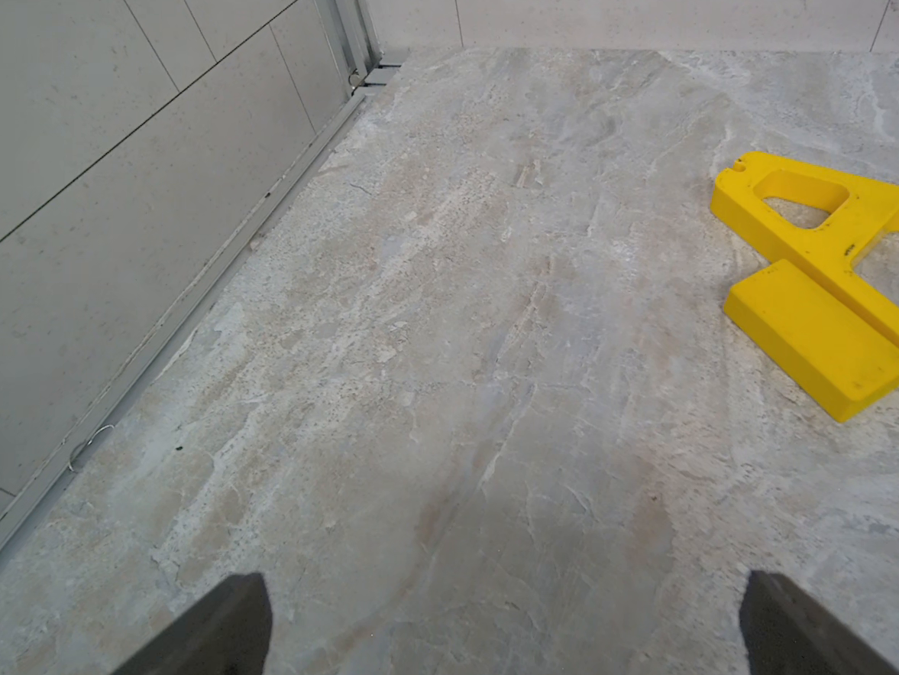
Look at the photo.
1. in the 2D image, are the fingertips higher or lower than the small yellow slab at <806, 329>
lower
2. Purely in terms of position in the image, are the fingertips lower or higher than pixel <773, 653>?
higher
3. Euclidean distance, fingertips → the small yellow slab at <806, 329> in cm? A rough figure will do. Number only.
15
